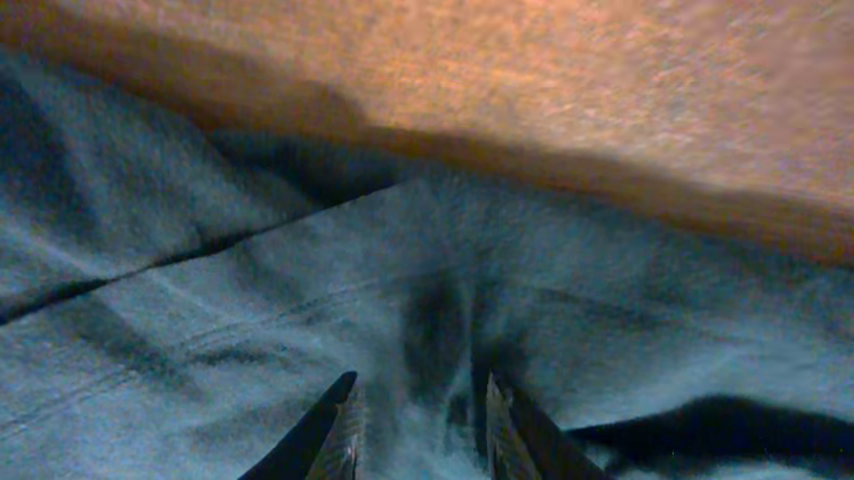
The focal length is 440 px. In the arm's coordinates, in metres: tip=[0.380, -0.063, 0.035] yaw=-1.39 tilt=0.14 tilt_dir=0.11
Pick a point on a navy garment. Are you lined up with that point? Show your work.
Navy garment: at (235, 266)
Going straight down, the gripper lands at: (424, 325)
Error right in the picture ≈ -0.049 m
Error up in the picture ≈ 0.019 m
Picture right, in the arm's axes = (cos(yaw), sin(yaw)) = (cos(-1.39), sin(-1.39)) = (0.180, -0.984)
Picture up, in the arm's axes = (-sin(yaw), cos(yaw)) = (0.984, 0.180)
Move = error right × picture right + error up × picture up = -0.049 × (0.180, -0.984) + 0.019 × (0.984, 0.180) = (0.010, 0.052) m
Goal = tip + move = (0.380, -0.063) + (0.010, 0.052) = (0.390, -0.011) m
Length of the move = √(0.010² + 0.052²) = 0.053 m
Lined up (within 0.02 m)? 0.053 ≥ 0.02, so no
